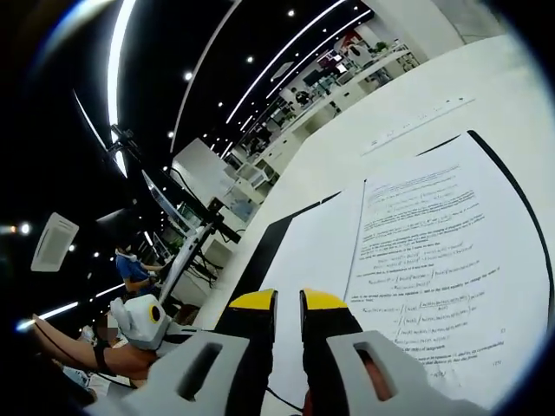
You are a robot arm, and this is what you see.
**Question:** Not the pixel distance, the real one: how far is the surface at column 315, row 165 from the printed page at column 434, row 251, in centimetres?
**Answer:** The distance of the surface at column 315, row 165 from the printed page at column 434, row 251 is about 46.2 centimeters.

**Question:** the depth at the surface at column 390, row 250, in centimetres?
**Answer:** Measured from the camera, the surface at column 390, row 250 is 15.2 centimeters away.

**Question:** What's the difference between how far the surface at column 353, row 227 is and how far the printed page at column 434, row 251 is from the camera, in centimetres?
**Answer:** The offset in depth of the surface at column 353, row 227 relative to the printed page at column 434, row 251 is 10.9 centimeters.

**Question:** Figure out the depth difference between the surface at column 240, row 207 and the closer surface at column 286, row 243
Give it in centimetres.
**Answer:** In this image, the surface at column 240, row 207 is behind the surface at column 286, row 243 by roughly 355.7 centimeters.

